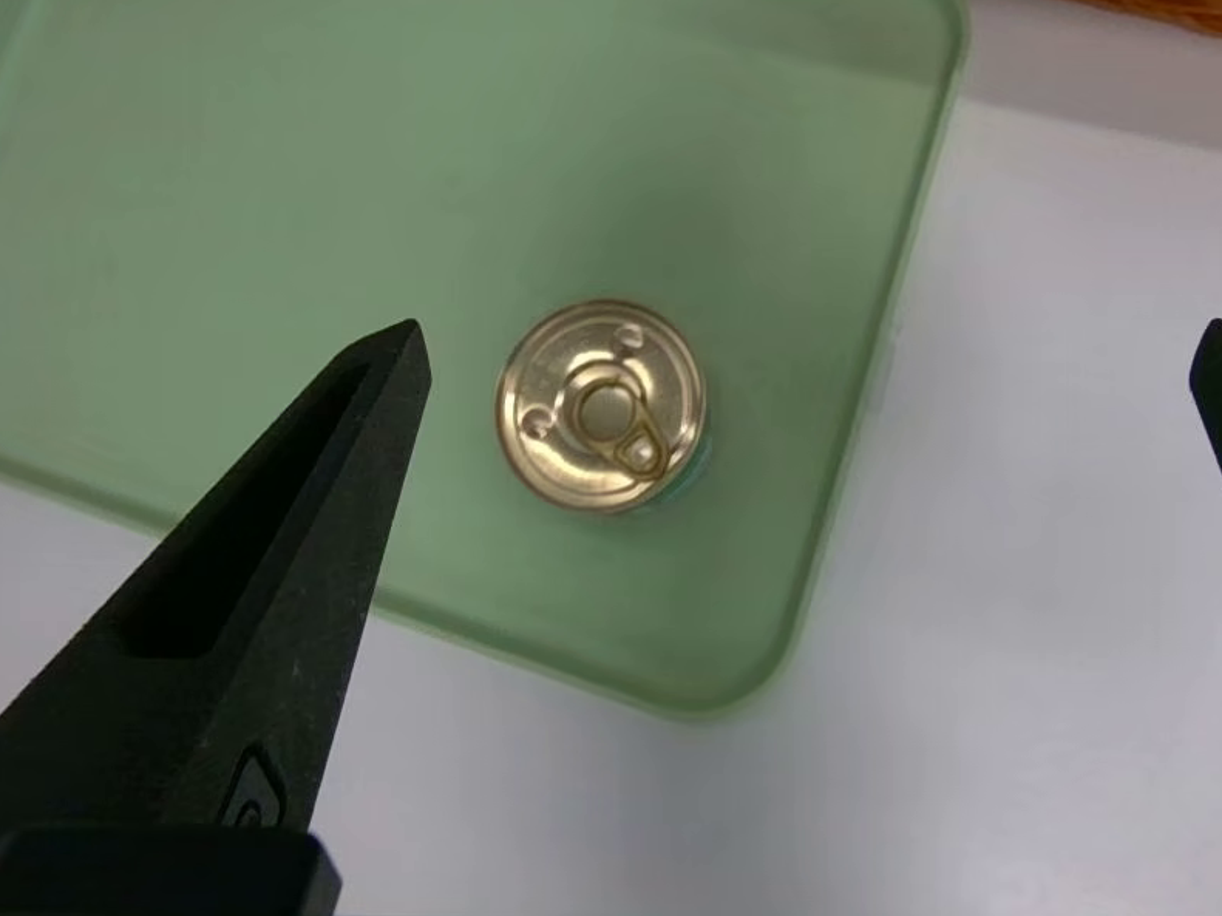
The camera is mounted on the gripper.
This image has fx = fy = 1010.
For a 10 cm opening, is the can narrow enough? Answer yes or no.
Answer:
yes
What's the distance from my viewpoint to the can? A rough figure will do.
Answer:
31 cm
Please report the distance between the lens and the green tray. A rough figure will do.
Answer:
38 cm
